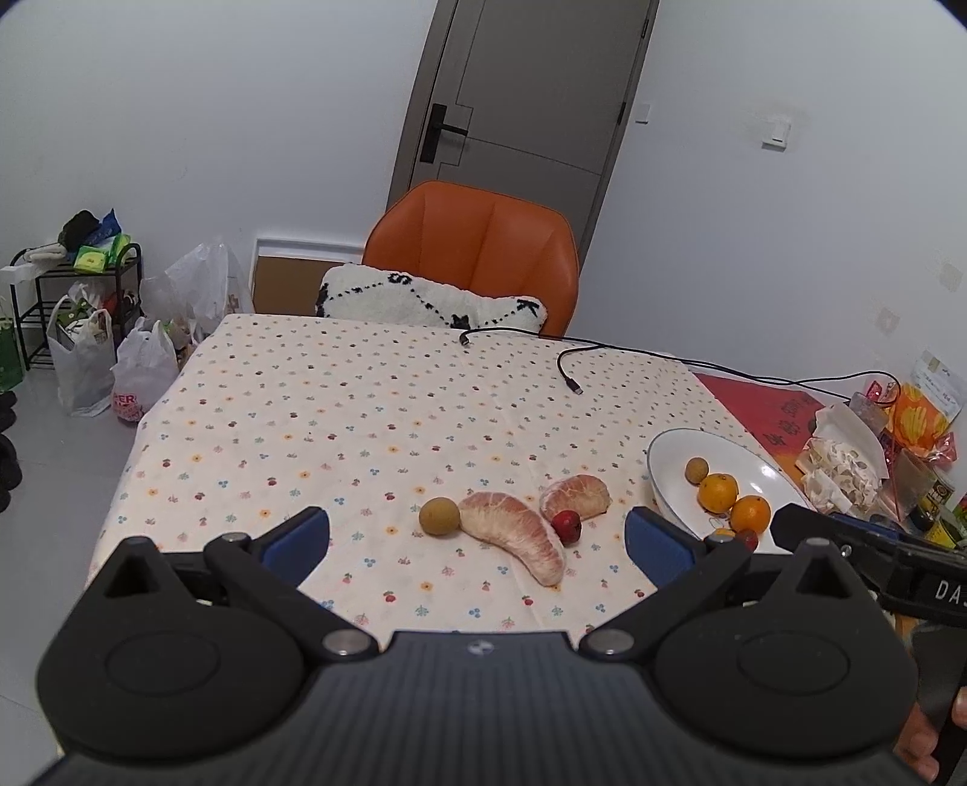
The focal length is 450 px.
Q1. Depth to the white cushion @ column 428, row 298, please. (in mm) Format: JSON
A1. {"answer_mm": 910}

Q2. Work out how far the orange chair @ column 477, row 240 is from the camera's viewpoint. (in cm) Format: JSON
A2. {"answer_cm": 99.5}

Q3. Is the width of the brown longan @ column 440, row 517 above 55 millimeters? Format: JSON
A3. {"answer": false}

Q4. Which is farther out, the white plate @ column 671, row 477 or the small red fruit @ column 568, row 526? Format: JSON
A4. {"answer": "white plate"}

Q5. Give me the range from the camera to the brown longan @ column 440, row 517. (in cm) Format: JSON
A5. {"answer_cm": 30.0}

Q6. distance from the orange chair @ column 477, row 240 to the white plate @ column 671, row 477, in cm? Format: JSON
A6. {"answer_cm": 76.1}

